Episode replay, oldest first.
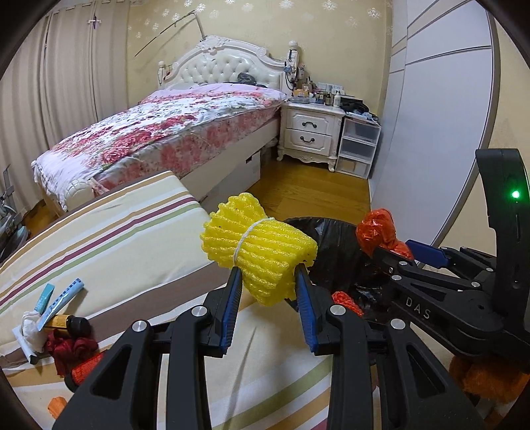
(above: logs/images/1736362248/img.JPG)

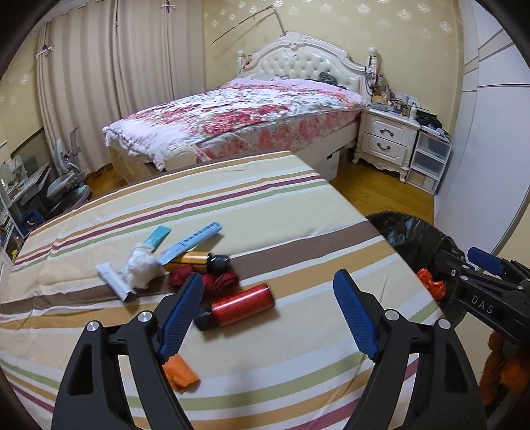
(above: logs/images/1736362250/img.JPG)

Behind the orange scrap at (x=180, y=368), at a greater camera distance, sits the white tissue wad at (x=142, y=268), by 2 inches.
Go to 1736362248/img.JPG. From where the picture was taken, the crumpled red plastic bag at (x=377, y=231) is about 7 inches away.
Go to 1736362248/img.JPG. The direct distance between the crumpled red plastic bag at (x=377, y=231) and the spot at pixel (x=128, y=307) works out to 10 inches.
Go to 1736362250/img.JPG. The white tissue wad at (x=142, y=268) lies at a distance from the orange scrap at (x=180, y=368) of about 4 inches.
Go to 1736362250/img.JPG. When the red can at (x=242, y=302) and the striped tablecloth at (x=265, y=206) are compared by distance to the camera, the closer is the red can.
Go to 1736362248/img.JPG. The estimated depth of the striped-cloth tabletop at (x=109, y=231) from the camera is 9 inches.
